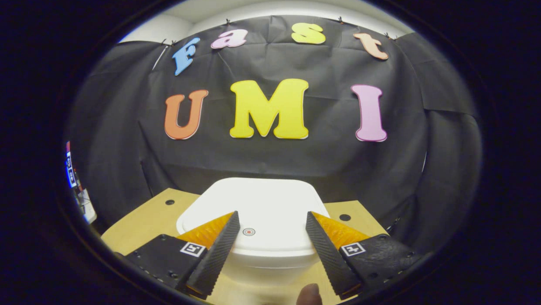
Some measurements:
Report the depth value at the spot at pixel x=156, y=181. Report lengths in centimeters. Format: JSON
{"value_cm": 70.0}

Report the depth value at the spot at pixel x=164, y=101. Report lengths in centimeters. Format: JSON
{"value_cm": 61.8}

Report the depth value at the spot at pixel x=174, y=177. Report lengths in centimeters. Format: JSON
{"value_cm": 67.6}

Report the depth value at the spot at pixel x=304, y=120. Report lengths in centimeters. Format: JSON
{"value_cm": 55.6}

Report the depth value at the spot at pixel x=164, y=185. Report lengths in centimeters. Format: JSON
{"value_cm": 69.8}

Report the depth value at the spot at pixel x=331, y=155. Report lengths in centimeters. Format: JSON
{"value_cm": 55.6}

